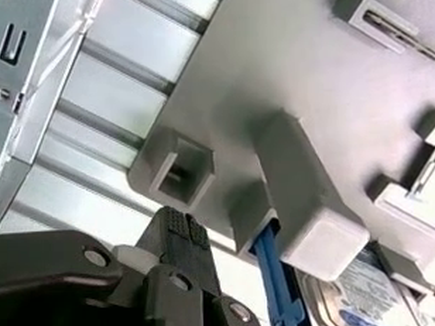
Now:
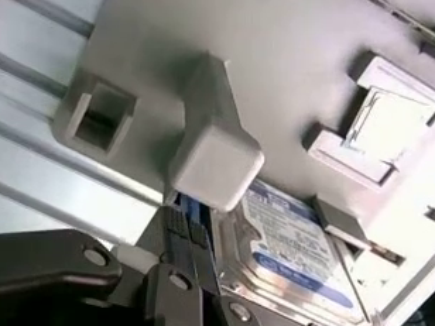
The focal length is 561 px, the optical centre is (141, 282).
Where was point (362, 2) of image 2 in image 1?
[434, 67]
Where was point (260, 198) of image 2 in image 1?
hidden
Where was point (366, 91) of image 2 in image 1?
[433, 147]
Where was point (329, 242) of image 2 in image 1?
[396, 289]
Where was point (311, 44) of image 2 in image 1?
[381, 103]
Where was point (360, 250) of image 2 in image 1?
[423, 295]
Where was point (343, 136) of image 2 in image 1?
[408, 188]
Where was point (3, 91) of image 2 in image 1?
[82, 142]
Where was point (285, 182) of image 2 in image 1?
hidden
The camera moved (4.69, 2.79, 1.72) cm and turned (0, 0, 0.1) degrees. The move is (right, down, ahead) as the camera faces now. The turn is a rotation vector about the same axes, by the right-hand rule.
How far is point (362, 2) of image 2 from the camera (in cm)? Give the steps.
In image 1: (434, 67)
Lens distortion: too large to triangulate
Estimated depth ≈ 30.0 cm
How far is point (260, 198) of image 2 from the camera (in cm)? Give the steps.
In image 1: hidden, so can't triangulate
Estimated depth ≈ 32.7 cm
